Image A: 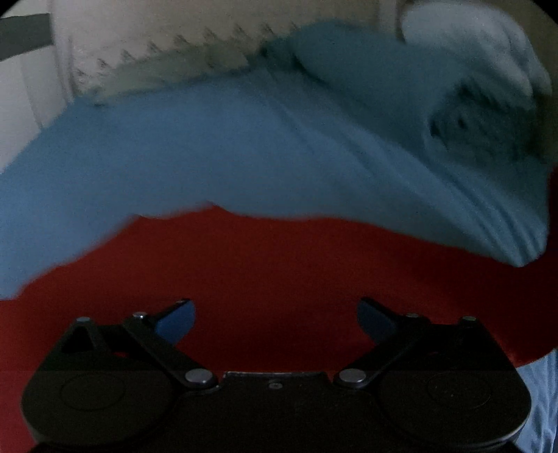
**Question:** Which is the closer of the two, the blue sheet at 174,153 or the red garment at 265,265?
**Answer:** The red garment

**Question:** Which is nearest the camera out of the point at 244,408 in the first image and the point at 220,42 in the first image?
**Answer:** The point at 244,408 in the first image

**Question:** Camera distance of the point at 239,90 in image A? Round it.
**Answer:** ~69 centimetres

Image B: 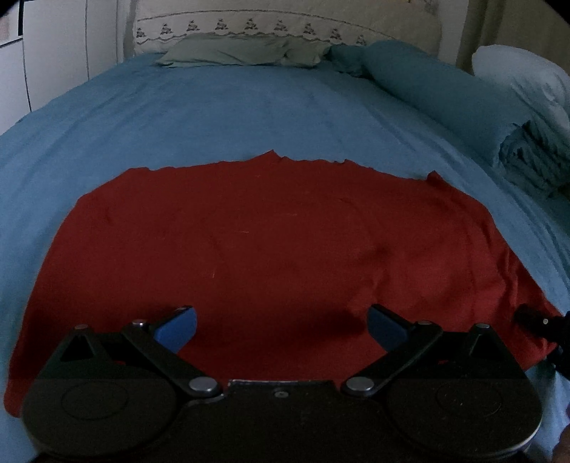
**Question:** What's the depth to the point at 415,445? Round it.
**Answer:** ~4 centimetres

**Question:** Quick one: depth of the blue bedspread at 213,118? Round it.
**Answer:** ~39 centimetres

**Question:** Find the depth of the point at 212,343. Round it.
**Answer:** ~14 centimetres

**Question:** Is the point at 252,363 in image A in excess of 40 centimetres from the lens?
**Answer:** Nope

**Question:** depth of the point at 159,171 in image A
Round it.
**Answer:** ~38 centimetres

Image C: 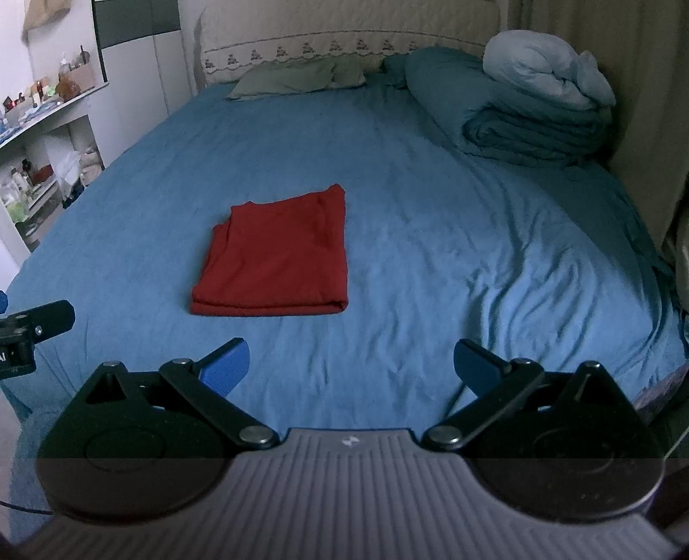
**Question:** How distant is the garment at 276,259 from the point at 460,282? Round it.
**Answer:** ~31 centimetres

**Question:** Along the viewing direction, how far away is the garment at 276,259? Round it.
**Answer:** ~52 centimetres

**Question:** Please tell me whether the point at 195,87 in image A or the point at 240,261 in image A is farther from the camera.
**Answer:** The point at 195,87 in image A

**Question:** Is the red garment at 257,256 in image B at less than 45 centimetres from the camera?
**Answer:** Yep

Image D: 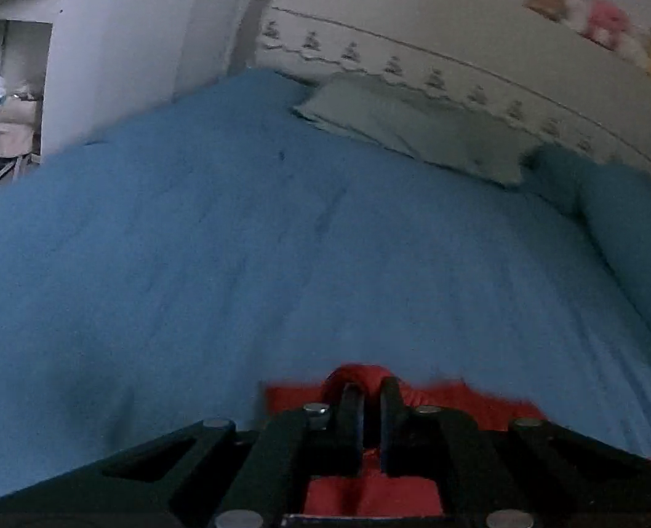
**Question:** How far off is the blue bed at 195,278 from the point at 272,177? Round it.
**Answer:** ~35 centimetres

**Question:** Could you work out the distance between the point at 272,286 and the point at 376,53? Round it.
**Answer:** ~120 centimetres

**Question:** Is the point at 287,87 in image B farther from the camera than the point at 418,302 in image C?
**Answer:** Yep

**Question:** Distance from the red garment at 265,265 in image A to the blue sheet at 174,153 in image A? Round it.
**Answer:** ~30 centimetres

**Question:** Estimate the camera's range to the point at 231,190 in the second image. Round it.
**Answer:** ~25 centimetres

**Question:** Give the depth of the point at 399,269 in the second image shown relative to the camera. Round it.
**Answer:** ~20 centimetres

